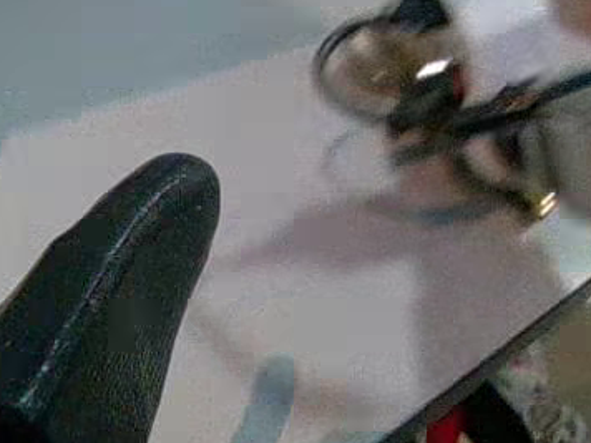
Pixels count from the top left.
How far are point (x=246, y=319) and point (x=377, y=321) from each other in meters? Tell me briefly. Approximately 0.055 metres.
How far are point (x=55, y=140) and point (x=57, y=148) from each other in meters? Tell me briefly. Approximately 0.009 metres.
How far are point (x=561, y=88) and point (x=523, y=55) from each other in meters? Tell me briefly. Approximately 0.051 metres.
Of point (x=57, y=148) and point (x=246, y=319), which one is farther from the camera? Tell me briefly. The farther one is point (x=57, y=148).
